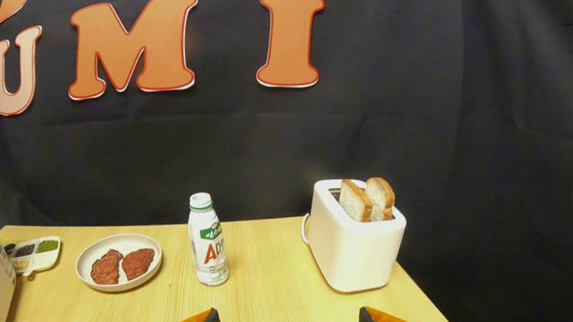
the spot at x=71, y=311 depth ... 0.351 metres
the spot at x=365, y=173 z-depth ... 0.827 metres
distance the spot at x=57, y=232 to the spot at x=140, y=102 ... 0.504 metres
